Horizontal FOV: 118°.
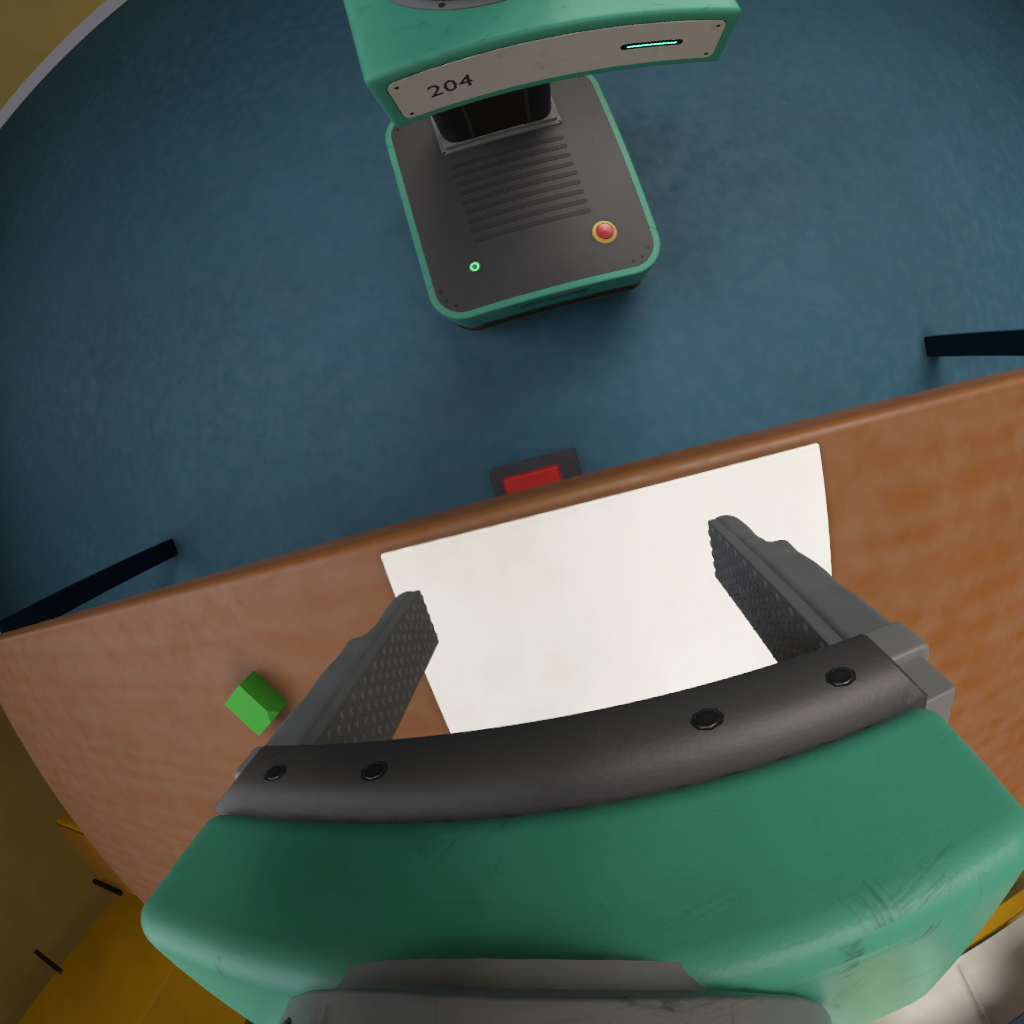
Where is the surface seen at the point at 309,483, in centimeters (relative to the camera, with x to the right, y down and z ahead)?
(-55.2, -7.8, 127.6)

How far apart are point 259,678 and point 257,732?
0.067 meters

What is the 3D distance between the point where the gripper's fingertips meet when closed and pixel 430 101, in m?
0.378

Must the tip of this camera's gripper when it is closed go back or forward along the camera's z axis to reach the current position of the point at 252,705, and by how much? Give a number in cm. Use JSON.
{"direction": "forward", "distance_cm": 30.0}

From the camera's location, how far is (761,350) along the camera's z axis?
42.62 inches

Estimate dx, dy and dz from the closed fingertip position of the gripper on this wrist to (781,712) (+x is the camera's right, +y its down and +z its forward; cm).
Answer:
(1.5, -0.1, -12.7)

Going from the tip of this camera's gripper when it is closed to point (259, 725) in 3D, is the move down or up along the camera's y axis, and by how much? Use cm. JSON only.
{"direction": "down", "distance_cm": 22.1}

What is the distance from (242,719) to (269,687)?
5.5 centimetres

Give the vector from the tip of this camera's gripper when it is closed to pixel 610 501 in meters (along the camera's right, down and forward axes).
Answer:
(0.063, -0.037, 0.236)

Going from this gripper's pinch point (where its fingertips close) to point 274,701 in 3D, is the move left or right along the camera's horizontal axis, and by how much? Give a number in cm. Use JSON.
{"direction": "left", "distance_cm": 29.6}

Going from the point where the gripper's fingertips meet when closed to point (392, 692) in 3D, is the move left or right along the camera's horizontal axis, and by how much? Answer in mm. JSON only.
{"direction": "left", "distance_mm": 58}

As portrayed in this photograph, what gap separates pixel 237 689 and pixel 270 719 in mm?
51

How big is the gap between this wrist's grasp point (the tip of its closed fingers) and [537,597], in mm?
268

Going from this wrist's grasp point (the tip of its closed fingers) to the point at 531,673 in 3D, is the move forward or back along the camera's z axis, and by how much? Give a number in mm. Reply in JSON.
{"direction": "forward", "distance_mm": 283}

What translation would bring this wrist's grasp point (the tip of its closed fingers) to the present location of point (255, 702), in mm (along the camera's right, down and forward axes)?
(-311, 188, 298)

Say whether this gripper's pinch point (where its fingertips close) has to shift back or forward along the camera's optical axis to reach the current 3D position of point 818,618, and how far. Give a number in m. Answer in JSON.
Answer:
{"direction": "back", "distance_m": 0.093}

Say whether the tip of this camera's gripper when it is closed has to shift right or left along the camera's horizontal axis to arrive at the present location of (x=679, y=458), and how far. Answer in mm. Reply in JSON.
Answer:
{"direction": "right", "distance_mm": 127}

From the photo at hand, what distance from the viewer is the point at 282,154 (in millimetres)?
1054

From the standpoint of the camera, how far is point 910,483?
0.389m

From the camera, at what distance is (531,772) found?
61 millimetres
